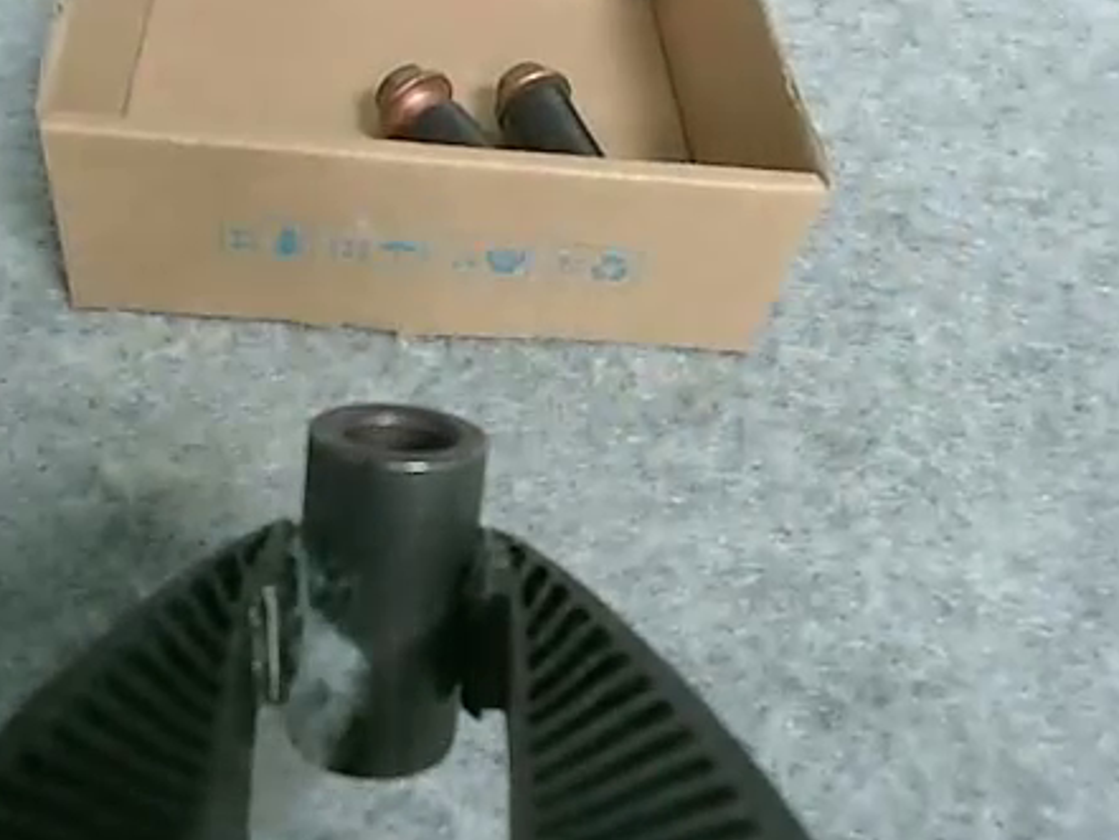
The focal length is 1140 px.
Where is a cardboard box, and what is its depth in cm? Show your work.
Position in the image: (414, 252)
Endpoints: (55, 25), (796, 86)
Size in pixels = √((796 - 55)² + (86 - 25)²) = 744 px
Physical size ≈ 15.4 cm
Distance = focal length × physical size / size in pixels = 1140 × 15.4 / 744 = 23.6 cm
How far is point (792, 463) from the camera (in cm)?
24.0
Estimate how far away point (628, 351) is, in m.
0.26
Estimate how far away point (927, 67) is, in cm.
34.8
